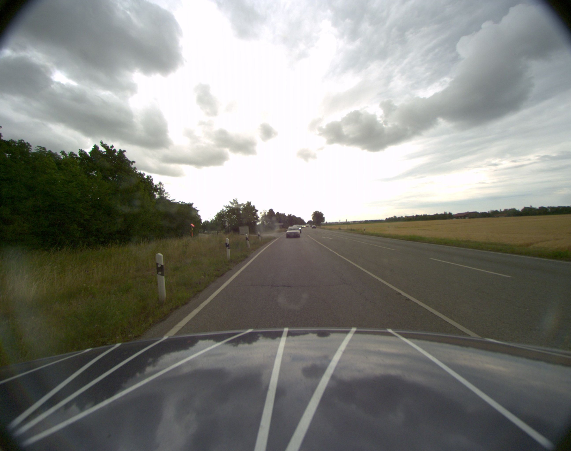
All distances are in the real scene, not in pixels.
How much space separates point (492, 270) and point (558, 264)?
324 centimetres

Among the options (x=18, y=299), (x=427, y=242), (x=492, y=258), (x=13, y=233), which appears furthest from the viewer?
(x=427, y=242)

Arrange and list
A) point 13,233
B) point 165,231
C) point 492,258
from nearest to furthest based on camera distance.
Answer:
1. point 492,258
2. point 13,233
3. point 165,231

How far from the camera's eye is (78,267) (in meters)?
7.46

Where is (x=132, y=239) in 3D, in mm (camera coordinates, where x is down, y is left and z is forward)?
(961, 12390, 16126)

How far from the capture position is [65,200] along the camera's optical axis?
11.7 metres

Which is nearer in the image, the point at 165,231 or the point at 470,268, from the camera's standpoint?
the point at 470,268

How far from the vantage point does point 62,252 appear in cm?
1193

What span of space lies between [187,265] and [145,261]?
1796 millimetres

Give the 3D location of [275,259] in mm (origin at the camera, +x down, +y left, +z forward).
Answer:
(1552, 529, 9848)

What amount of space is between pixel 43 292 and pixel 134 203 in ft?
43.8

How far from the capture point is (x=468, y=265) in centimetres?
748

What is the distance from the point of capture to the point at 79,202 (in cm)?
1260

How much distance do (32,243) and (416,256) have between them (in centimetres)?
1929

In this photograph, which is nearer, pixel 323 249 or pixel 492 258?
pixel 492 258

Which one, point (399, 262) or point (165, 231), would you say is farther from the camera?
point (165, 231)

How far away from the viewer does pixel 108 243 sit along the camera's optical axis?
47.4 feet

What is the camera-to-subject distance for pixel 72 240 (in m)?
12.3

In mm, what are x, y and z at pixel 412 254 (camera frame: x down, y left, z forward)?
(1386, -6463, 10264)

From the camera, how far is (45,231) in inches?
431

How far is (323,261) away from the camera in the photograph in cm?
895

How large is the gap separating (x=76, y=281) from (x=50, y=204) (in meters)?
8.85

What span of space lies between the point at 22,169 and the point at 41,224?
3576 mm
